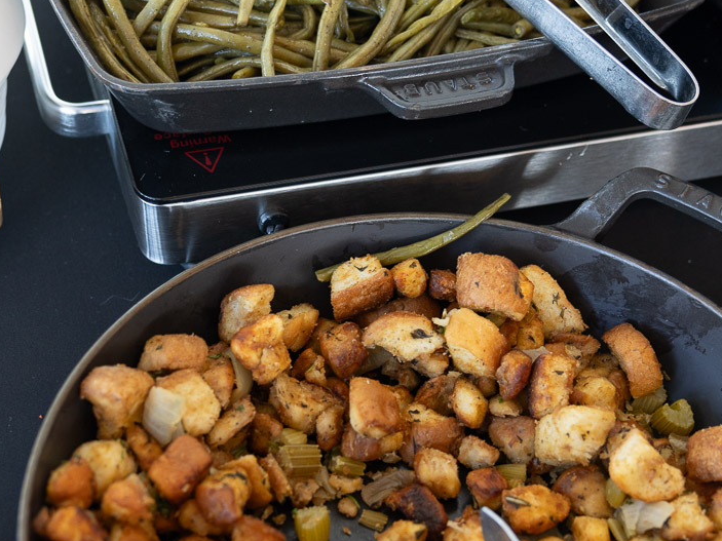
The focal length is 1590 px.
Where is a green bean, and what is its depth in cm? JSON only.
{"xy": [429, 242], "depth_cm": 71.8}
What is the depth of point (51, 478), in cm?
61.4
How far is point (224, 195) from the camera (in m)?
0.728
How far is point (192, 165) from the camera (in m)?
0.743
